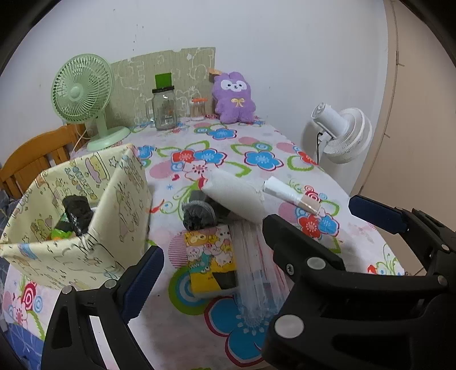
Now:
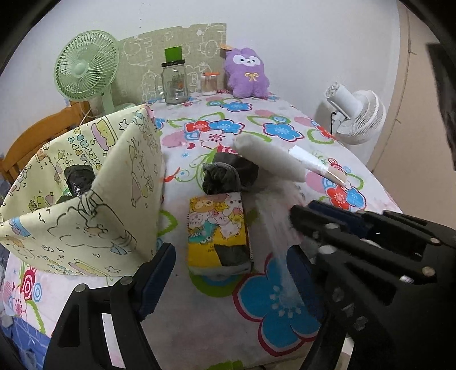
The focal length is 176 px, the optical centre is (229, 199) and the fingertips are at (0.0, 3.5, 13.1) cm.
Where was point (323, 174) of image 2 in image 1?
[296, 204]
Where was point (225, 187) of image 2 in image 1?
[203, 222]
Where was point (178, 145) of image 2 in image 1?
[164, 176]
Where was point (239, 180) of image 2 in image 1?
[214, 214]
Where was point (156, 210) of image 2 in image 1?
[142, 240]
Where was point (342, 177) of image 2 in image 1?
[315, 205]
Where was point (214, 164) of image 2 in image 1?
[191, 203]
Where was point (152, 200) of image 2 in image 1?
[138, 232]
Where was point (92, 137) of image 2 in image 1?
[86, 170]
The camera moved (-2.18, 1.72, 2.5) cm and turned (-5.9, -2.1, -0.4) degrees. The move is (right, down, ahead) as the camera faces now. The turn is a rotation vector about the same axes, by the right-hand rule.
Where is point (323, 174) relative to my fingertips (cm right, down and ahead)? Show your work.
Same point in image 1: (296, 204)
Lens distortion: too large to triangulate
Estimated depth ≈ 21.3 cm
Right of the camera ≈ 12.7 cm
Down from the camera ≈ -3.3 cm
From the fingertips = (right, down, depth) - fingertips = (12.7, -3.3, 21.3) - (0.0, 3.5, 13.1) = (12.7, -6.8, 8.2) cm
Between the fingers? no
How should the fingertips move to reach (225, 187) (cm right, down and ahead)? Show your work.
Same point in image 1: (203, 222)
Lens distortion: small
Corrected for the turn = (203, 222) rotated by (5.9, 2.1, 0.4) degrees = (210, 204)
Shift in y = 204 - 187 = 17 px
Pixels from centre = 204 - 199 = 5 px
Depth = (focal length · move down - pixels from centre · move ahead) / shift = (176 · 1.72 - 5 · 2.5) / 17 = (302.72 - 12.5) / 17 = 290.22 / 17 = 17.1 cm
Right of the camera = (x - centre x) · depth / focal length = (225 - 229) · 17.1 / 176 = -0.4 cm
Down from the camera = (y - centre y) · depth / focal length = (187 - 199) · 17.1 / 176 = -1.2 cm
From the fingertips = (right, down, depth) - fingertips = (-0.4, -1.2, 17.1) - (0.0, 3.5, 13.1) = (-0.4, -4.7, 4.0) cm
Between the fingers? no
